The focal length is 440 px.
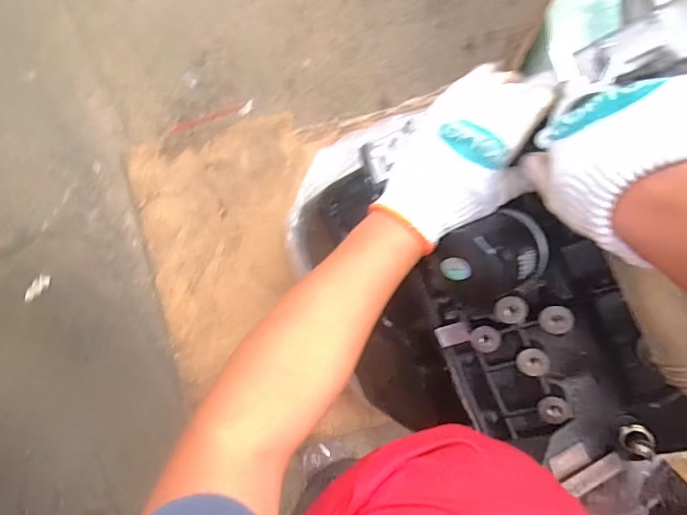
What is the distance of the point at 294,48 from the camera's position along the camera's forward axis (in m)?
0.66

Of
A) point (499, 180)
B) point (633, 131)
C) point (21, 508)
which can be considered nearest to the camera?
point (633, 131)

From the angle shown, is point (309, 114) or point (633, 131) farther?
point (309, 114)

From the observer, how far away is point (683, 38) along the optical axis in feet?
1.19

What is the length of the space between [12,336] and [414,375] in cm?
58.9

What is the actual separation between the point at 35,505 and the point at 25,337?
0.23 metres

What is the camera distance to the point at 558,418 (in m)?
0.41

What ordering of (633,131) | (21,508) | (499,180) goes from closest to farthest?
(633,131) < (499,180) < (21,508)

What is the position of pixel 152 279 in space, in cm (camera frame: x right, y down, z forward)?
(-27.0, 3.1, 59.0)

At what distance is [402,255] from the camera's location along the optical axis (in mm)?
360

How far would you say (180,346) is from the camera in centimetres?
58.8

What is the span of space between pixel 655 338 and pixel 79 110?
722 mm

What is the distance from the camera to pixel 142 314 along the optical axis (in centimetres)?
58.8

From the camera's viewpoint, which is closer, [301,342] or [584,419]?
[301,342]

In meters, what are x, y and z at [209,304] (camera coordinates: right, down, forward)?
(-0.192, 0.066, 0.605)

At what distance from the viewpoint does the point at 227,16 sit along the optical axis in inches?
25.56

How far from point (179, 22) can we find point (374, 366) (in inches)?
23.70

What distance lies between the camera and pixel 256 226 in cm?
63.0

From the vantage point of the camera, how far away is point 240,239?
2.050 feet

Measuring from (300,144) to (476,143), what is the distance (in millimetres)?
346

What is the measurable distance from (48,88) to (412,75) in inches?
21.20

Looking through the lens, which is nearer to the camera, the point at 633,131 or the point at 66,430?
the point at 633,131

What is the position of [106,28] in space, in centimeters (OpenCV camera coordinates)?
(-35.8, -34.6, 61.7)
